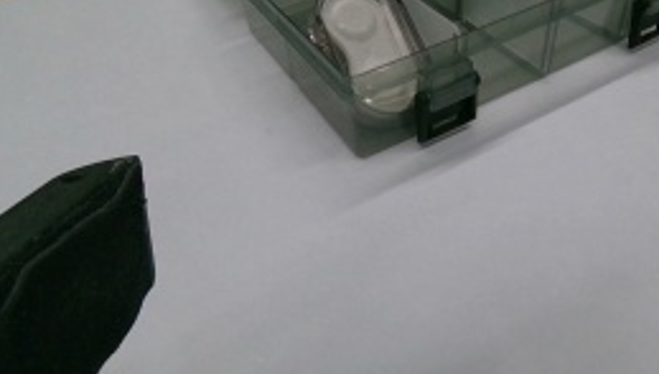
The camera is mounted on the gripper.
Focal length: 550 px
Compare the depth of the surface at [321, 268] and the surface at [80, 164]. Which is farther?

The surface at [80, 164]

Depth reading at the surface at [125, 72], in mm?

About 291 millimeters

What depth does the camera see the surface at [499, 141] at, in mm?

About 218 millimeters

The surface at [314, 306] closer than 300 millimeters to the lens? Write 1 for yes and 0 for no.

1

How far back from the lens is the surface at [220, 146], in mm?

About 239 millimeters

